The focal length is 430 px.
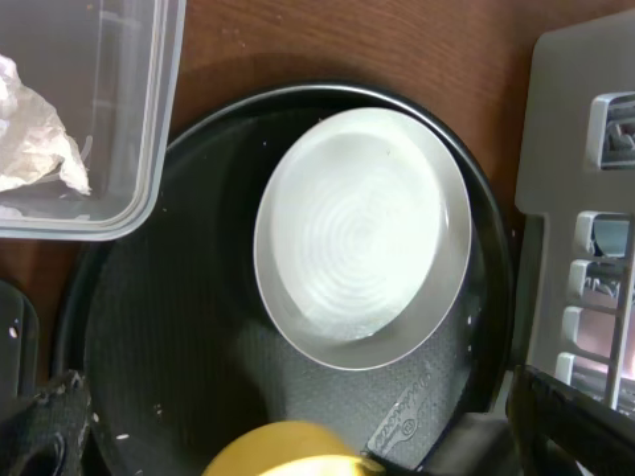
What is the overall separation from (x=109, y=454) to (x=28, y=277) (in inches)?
4.68

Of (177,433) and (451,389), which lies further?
(451,389)

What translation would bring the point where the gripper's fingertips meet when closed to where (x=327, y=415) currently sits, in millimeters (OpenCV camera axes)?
(12, 104, 238)

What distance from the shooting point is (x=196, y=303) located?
0.277 meters

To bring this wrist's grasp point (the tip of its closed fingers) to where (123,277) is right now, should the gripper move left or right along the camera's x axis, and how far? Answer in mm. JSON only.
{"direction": "left", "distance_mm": 112}

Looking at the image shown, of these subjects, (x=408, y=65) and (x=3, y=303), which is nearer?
(x=3, y=303)

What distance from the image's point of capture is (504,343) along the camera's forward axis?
0.402m

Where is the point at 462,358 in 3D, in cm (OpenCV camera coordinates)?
(13.3, 11.2, 40.0)

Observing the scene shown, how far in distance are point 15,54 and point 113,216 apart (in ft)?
0.454

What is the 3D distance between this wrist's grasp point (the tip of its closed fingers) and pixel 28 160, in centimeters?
16.6

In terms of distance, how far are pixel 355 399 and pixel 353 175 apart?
0.178 m

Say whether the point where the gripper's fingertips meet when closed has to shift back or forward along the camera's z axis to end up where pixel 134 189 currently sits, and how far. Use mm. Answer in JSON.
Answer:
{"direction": "forward", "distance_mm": 61}

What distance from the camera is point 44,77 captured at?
225 mm

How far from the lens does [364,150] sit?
1.058 feet

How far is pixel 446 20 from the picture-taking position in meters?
0.364

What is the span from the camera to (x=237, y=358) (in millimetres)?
294

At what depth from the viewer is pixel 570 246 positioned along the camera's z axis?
14.55 inches

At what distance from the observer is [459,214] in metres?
0.363

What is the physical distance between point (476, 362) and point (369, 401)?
4.76 inches

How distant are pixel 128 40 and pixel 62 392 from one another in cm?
22.3

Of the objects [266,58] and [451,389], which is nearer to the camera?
[266,58]

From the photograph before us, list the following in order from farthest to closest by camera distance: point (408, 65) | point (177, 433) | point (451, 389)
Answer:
1. point (451, 389)
2. point (408, 65)
3. point (177, 433)

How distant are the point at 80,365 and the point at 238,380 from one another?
0.102m

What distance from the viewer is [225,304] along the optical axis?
28.6cm

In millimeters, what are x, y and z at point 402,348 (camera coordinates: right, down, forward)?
(67, 87, 339)

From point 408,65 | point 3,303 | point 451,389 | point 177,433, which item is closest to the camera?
point 3,303

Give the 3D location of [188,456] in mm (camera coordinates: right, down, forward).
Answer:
(-86, 147, 282)
